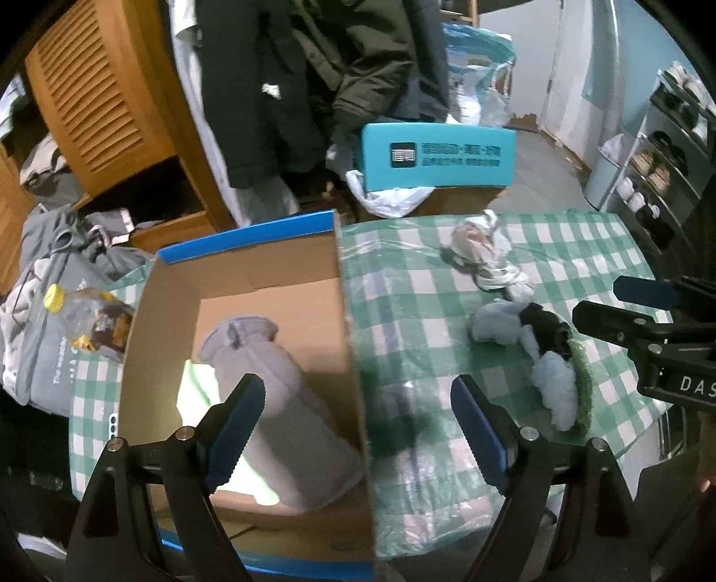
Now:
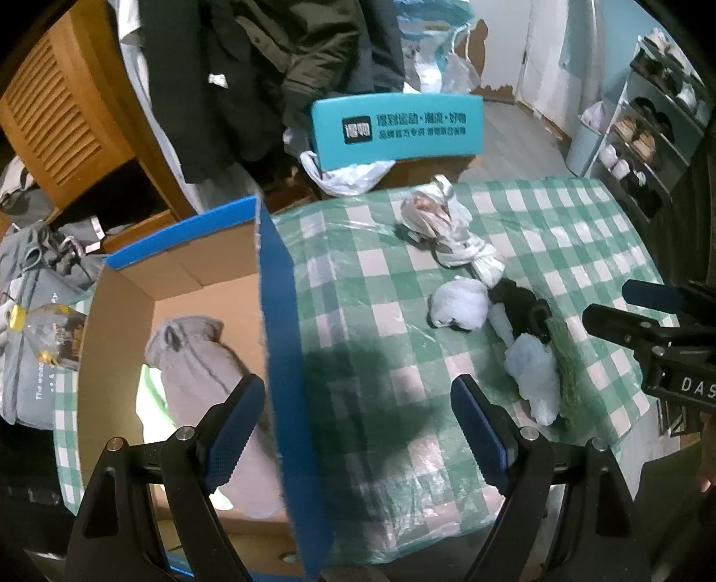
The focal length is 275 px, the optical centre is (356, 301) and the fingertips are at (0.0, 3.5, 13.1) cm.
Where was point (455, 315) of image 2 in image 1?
[494, 332]
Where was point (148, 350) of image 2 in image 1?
[203, 345]
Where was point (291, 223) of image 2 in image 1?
[346, 238]
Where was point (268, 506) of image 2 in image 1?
[317, 501]
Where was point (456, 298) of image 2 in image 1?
[495, 318]
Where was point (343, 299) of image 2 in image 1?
[398, 312]
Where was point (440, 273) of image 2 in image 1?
[479, 295]
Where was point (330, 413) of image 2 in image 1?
[382, 414]
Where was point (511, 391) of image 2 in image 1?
[535, 401]
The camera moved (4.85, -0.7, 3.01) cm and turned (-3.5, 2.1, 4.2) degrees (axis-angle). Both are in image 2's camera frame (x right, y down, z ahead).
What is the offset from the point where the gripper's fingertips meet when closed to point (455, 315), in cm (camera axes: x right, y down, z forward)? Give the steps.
Same point in image 1: (494, 332)
Lens distortion: too large to triangulate
Depth ≈ 24.3 cm
Right of the camera ≈ 9.1 cm
Down from the camera ≈ 1.2 cm
Offset = (right, down, depth) − fingertips = (9.1, 1.2, 24.3) − (0.0, 3.5, 13.1) = (9.1, -2.3, 11.2) cm
If I closed now, would that point be between the fingertips? no
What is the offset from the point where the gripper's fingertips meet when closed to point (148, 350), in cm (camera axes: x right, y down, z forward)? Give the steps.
Same point in image 1: (203, 345)
Lens distortion: too large to triangulate
Depth ≈ 22.1 cm
Right of the camera ≈ -21.5 cm
Down from the camera ≈ 5.0 cm
Offset = (right, down, depth) − fingertips = (-21.5, 5.0, 22.1) − (0.0, 3.5, 13.1) = (-21.5, 1.5, 9.0) cm
If I closed now, would that point be between the fingertips? no
